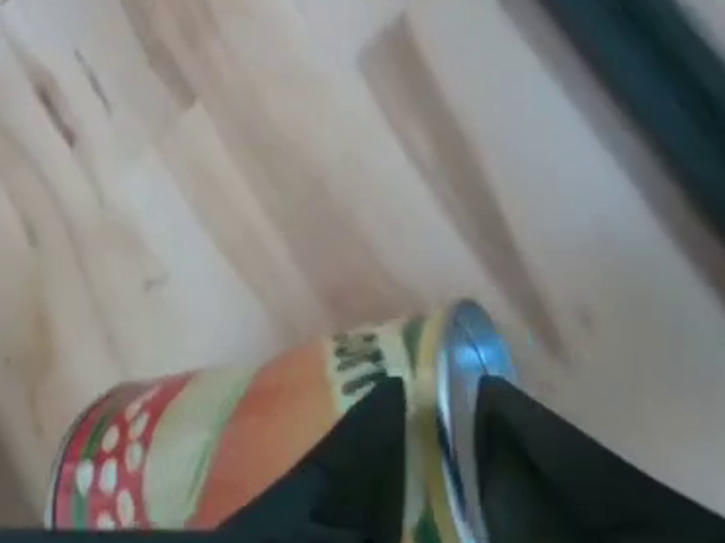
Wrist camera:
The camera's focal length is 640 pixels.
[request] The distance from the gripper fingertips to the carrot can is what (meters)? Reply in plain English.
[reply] The distance from the fingertips to the carrot can is 0.05 m.
